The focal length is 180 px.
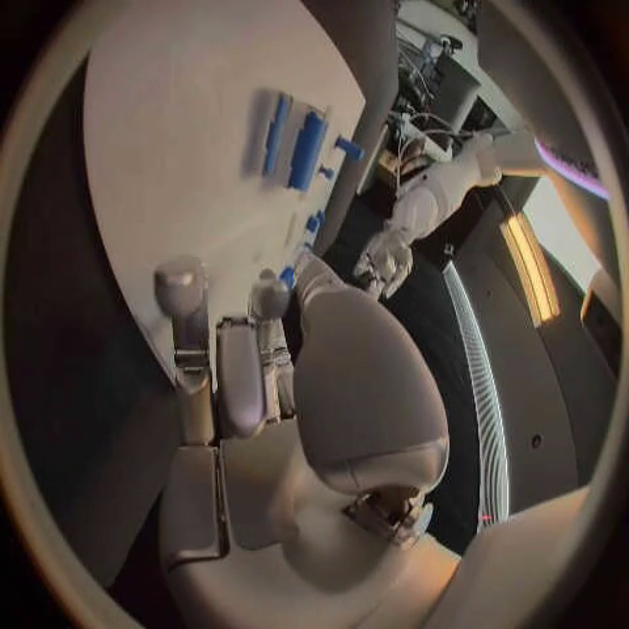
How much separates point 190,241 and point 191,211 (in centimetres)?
1.9

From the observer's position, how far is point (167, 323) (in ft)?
0.376

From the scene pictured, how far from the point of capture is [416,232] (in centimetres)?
32.3

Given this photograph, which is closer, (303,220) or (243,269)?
(243,269)

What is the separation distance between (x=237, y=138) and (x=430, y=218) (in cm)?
39.3

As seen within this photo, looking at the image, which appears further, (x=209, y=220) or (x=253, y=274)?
(x=253, y=274)

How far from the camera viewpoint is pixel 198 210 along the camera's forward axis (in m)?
0.098

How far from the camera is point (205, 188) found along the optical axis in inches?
3.66

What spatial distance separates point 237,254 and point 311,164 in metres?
0.102

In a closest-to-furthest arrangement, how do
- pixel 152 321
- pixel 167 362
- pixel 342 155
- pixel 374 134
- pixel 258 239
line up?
1. pixel 152 321
2. pixel 167 362
3. pixel 258 239
4. pixel 342 155
5. pixel 374 134

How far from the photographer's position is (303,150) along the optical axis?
0.131 meters

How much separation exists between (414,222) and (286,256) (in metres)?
0.276

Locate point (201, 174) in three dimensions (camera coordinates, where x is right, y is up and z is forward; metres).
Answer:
(-0.068, 0.070, 0.085)

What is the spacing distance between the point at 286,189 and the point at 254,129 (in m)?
0.088

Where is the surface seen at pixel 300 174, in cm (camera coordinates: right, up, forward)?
(-0.8, 10.4, 14.6)

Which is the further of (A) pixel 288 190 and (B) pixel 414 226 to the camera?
(B) pixel 414 226

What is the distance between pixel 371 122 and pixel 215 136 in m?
0.452

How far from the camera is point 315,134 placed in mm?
122

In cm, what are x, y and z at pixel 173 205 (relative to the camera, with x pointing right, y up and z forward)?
(-8.1, 5.2, 7.8)

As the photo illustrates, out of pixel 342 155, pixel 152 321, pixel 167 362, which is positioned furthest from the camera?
pixel 342 155

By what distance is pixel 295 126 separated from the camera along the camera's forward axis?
11.3 cm

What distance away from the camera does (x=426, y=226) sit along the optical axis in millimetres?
317

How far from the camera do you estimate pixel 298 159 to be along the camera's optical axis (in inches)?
5.37
